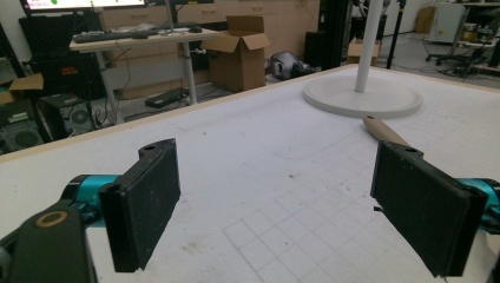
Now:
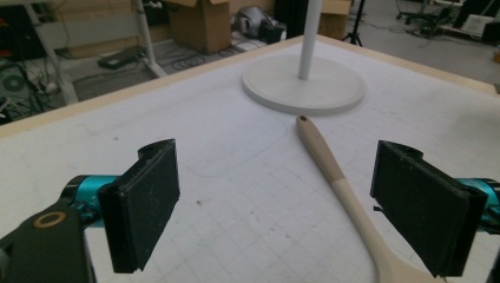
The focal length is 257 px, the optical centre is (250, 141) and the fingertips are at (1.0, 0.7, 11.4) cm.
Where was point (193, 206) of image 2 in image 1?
[287, 179]
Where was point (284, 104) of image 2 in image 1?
[349, 109]
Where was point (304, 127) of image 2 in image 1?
[373, 124]
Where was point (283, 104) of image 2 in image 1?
[348, 109]
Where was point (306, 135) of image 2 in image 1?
[376, 129]
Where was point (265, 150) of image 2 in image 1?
[340, 142]
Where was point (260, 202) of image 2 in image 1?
[346, 177]
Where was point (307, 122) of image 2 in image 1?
[374, 119]
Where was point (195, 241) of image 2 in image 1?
[296, 201]
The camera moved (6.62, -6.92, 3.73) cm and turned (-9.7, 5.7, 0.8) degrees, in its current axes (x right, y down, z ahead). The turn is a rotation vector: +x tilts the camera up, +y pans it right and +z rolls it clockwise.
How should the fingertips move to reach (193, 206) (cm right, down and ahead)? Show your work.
In image 1: (287, 179)
Lens distortion: small
Corrected for the turn = (287, 179) rotated by (9.7, -5.7, -0.8) degrees = (261, 135)
Shift in y = 135 - 206 = -71 px
Pixels from centre = 135 - 141 = -6 px
Depth = (focal length * move down - pixels from centre * move ahead) / shift = (257 * (-6.92) - (-6) * 3.73) / (-71) = (-1778.44 - (-22.38)) / (-71) = -1756.06 / (-71) = 24.7 cm
Right of the camera = (x - centre x) * depth / focal length = (193 - 250) * 24.7 / 257 = -5.5 cm
Down from the camera = (y - centre y) * depth / focal length = (206 - 141) * 24.7 / 257 = 6.2 cm
Offset = (right, down, depth) - fingertips = (-5.5, 6.2, 24.7) - (1.0, 0.7, 11.4) = (-6.5, 5.5, 13.3) cm
Is that point where the fingertips would close? no
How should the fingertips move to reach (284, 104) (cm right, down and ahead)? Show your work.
In image 1: (349, 109)
Lens distortion: small
Corrected for the turn = (349, 109) rotated by (9.7, -5.7, -0.8) degrees = (323, 64)
Shift in y = 64 - 104 = -40 px
Pixels from centre = 64 - 141 = -77 px
Depth = (focal length * move down - pixels from centre * move ahead) / shift = (257 * (-6.92) - (-77) * 3.73) / (-40) = (-1778.44 - (-287.21)) / (-40) = -1491.23 / (-40) = 37.3 cm
Right of the camera = (x - centre x) * depth / focal length = (284 - 250) * 37.3 / 257 = 4.9 cm
Down from the camera = (y - centre y) * depth / focal length = (104 - 141) * 37.3 / 257 = -5.4 cm
Offset = (right, down, depth) - fingertips = (4.9, -5.4, 37.3) - (1.0, 0.7, 11.4) = (3.9, -6.1, 25.9) cm
Is that point where the fingertips would close? no
